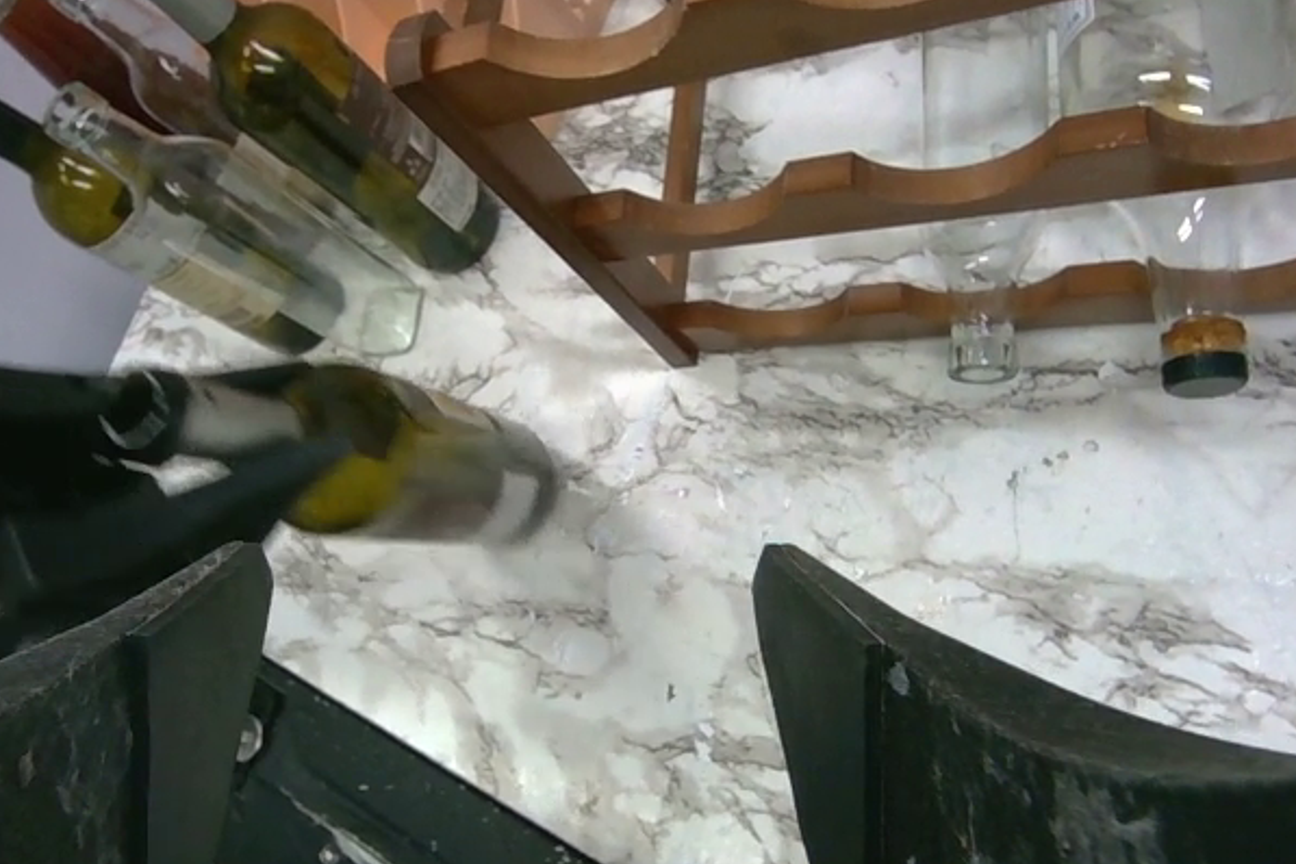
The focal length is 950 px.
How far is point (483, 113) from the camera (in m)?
0.338
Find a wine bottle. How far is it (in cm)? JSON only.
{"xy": [302, 94], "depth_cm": 49.1}
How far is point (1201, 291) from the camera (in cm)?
37.1
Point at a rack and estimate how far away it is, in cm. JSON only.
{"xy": [483, 77], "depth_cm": 31.8}
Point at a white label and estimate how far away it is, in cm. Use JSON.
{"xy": [450, 192], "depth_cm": 58.6}
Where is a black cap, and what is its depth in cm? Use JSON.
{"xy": [1210, 374], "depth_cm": 36.0}
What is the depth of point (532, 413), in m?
0.580
